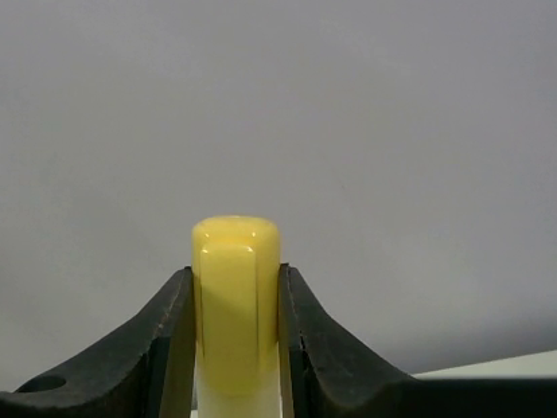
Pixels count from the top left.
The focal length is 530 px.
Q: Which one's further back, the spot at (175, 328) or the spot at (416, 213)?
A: spot at (416, 213)
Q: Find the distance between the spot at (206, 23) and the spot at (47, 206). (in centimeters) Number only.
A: 17.8
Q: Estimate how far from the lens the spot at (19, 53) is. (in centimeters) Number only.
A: 31.3
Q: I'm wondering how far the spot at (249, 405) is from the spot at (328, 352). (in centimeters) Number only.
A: 7.0
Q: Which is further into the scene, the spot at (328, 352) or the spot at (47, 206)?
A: spot at (47, 206)
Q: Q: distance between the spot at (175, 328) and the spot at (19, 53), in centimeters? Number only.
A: 27.8
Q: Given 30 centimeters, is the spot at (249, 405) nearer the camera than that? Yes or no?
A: Yes
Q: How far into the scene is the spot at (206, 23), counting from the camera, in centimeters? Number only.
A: 30.3
